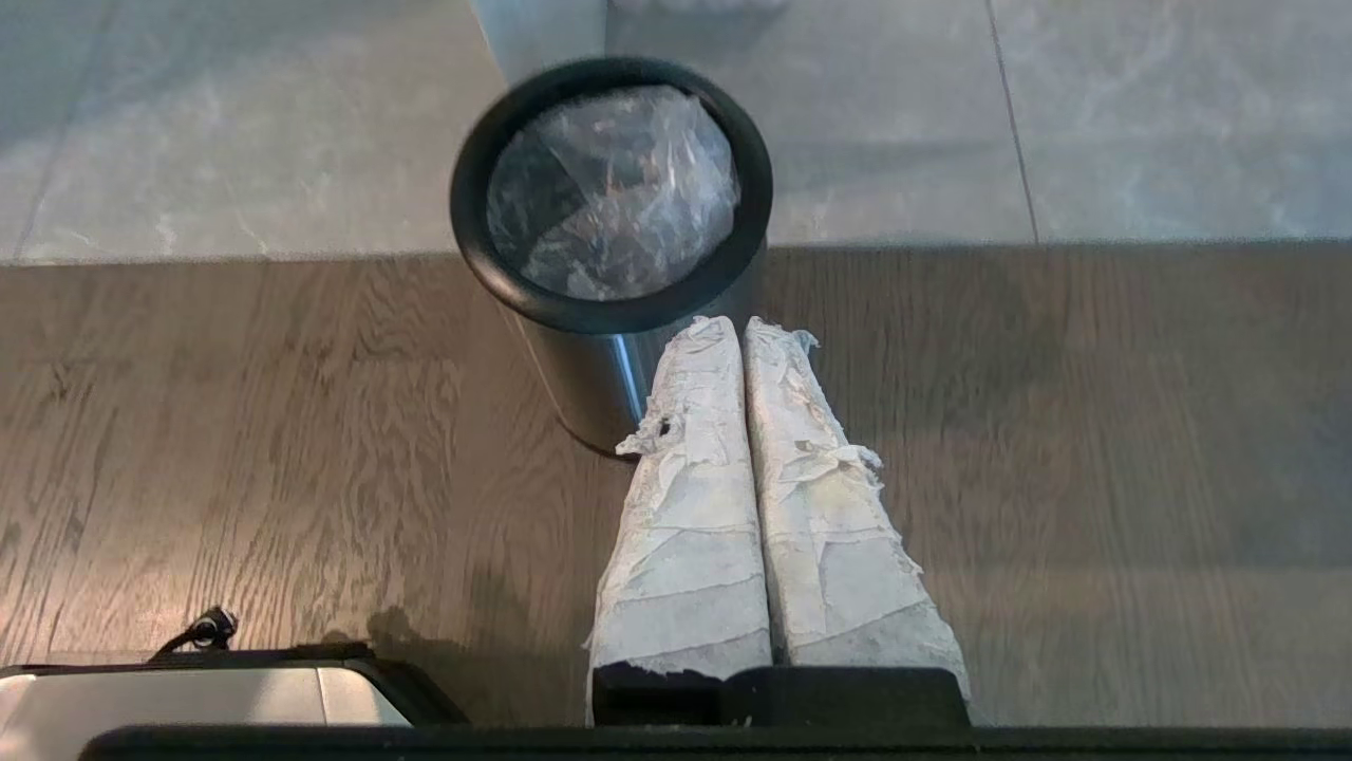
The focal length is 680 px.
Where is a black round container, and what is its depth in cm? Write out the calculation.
Pixel: (594, 339)
Endpoints: (504, 304), (765, 147)
Apparent size = sqrt((765 - 504)^2 + (304 - 147)^2) = 305 px
Actual size ≈ 19.3 cm
Distance = focal length * actual size / apparent size = 680 * 19.3 / 305 = 43.0 cm
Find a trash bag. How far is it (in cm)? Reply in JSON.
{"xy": [613, 186], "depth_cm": 42.0}
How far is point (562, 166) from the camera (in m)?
0.456
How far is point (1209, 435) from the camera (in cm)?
71.4
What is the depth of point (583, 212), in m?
0.426
